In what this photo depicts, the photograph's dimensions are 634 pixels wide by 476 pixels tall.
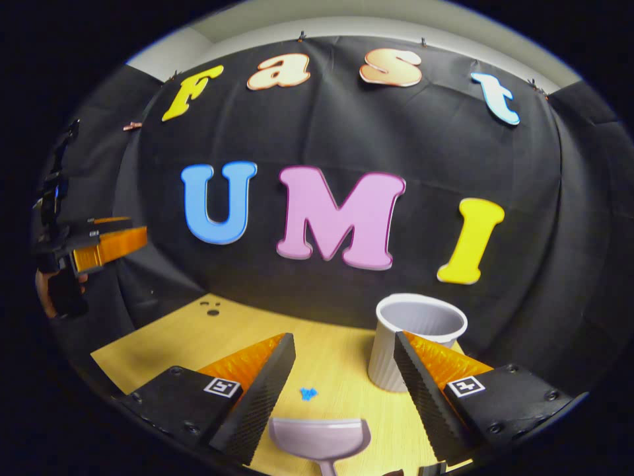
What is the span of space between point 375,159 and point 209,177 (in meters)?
0.525

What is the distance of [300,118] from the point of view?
1.729ft

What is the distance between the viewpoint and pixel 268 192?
2.053ft

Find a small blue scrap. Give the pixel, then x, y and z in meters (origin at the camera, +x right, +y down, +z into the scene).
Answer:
(308,394), at (-0.039, 0.437, 0.390)

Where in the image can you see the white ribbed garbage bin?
[389,351]

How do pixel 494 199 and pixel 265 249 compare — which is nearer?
pixel 494 199

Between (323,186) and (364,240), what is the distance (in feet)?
0.683

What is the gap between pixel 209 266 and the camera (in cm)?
70.2

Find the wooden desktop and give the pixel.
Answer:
[184,344]

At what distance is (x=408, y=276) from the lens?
592 mm

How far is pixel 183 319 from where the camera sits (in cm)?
66.0

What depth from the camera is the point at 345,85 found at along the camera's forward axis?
0.463 m

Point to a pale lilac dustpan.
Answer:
(319,437)

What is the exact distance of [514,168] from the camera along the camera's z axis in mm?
403

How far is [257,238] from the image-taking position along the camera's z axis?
26.71 inches

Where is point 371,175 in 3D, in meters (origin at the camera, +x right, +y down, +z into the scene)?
(0.140, -0.188, 0.523)

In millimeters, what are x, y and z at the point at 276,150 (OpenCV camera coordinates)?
(-128, -295, 577)

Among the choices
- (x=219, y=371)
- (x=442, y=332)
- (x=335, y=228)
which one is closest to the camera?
(x=219, y=371)

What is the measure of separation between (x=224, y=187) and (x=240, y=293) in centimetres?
44.2

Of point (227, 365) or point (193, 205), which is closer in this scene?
point (227, 365)

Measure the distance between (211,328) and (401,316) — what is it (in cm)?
64.9
